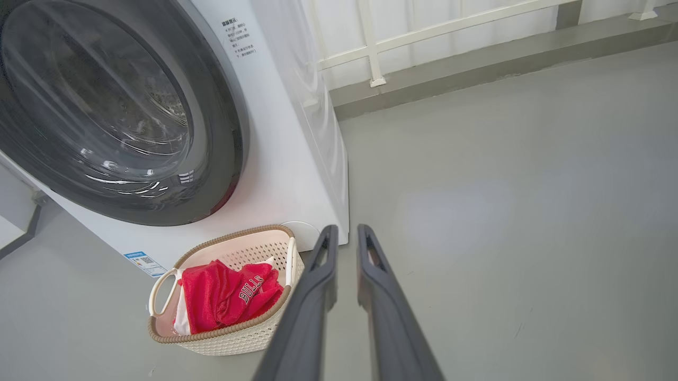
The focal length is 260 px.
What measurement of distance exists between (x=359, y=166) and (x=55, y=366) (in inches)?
39.21

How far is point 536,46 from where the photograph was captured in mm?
1070

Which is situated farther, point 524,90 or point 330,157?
point 524,90

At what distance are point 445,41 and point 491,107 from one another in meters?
0.521

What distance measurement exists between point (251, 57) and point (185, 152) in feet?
0.703

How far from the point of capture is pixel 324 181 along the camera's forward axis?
0.524 m

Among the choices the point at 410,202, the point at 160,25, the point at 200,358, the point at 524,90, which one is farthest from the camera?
the point at 524,90

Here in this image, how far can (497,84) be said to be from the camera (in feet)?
3.436

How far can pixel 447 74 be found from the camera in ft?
3.655

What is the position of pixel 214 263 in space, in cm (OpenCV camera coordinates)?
(-23.4, 13.8, 49.2)

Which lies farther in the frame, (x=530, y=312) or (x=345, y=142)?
(x=345, y=142)

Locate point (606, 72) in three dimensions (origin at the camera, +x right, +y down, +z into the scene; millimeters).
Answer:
(929, -415, 842)

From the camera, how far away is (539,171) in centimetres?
62.2

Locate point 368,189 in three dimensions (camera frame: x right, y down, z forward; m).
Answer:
(0.092, -0.007, 0.776)

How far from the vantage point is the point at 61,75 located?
0.412 meters

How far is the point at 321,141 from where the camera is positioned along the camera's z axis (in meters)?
0.559

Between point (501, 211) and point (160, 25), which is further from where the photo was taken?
point (501, 211)

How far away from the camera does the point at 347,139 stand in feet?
3.419

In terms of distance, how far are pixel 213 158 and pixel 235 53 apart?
0.555 feet

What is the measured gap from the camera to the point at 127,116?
0.470m

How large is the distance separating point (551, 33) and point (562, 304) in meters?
1.299

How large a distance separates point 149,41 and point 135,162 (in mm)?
288

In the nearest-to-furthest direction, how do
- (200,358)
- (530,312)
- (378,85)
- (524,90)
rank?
(530,312) < (200,358) < (524,90) < (378,85)
